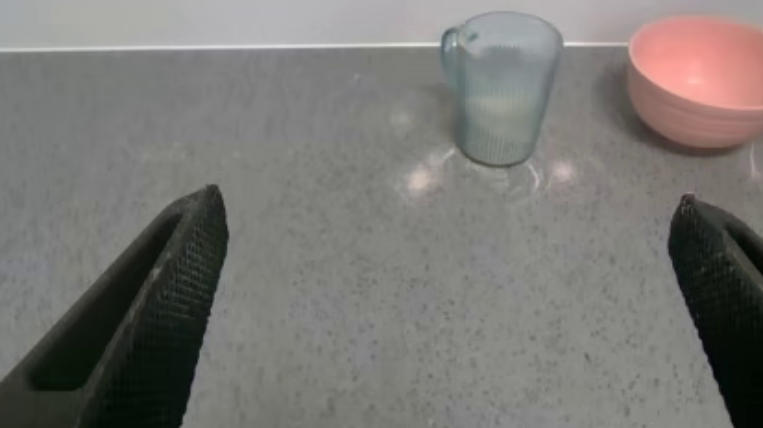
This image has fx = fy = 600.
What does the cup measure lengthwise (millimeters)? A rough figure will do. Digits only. 127
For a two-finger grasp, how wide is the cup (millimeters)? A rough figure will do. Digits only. 88
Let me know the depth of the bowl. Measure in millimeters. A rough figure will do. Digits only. 556
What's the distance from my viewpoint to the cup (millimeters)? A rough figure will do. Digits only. 462
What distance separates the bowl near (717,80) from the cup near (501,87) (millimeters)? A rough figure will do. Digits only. 242
